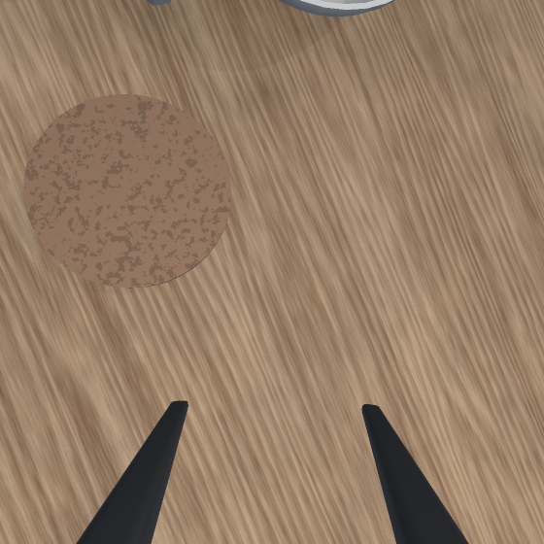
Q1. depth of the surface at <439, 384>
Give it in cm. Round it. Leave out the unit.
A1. 20

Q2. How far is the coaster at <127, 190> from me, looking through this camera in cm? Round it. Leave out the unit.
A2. 17

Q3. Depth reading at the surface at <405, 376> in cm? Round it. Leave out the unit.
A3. 20

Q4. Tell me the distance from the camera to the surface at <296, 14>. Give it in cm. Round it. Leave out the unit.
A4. 20

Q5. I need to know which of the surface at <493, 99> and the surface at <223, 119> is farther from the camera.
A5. surface at <493, 99>

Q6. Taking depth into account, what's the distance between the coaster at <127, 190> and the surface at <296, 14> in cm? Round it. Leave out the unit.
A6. 14

